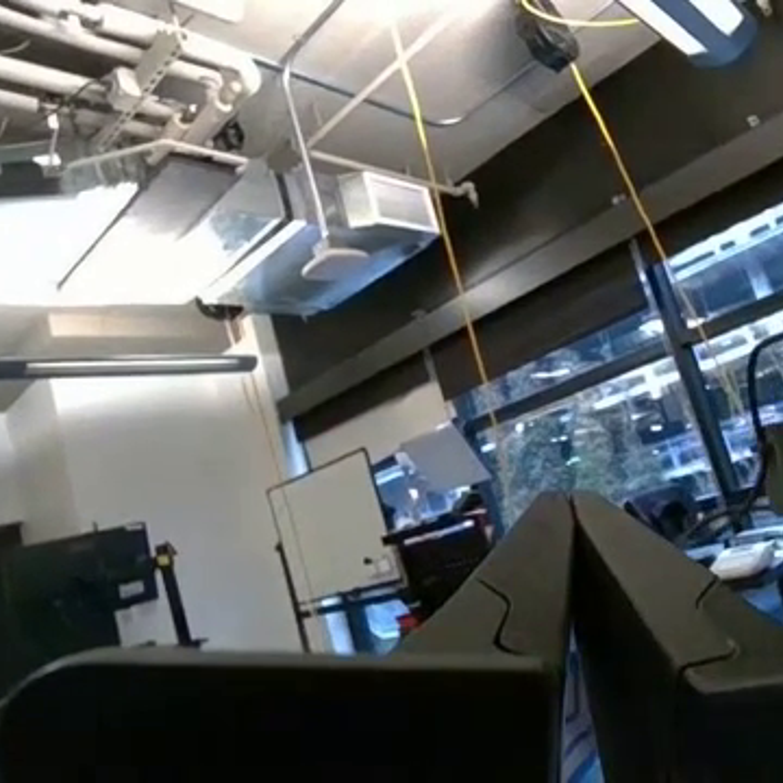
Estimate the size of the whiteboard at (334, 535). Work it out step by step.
True size ≈ 75.9 cm
Endpoints: (316, 471), (350, 588)
Size in the image = sqrt((350 - 316)^2 + (588 - 471)^2) = 122 px
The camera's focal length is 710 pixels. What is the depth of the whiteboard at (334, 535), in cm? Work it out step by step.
Distance = focal length * true size / size in the image = 710 * 75.9 / 122 = 441.7 cm
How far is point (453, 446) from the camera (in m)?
3.809
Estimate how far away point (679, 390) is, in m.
3.499
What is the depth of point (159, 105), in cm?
272.4
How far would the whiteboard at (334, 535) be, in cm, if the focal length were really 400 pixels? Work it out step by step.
Distance = focal length * true size / size in the image = 400 * 75.9 / 122 = 248.9 cm
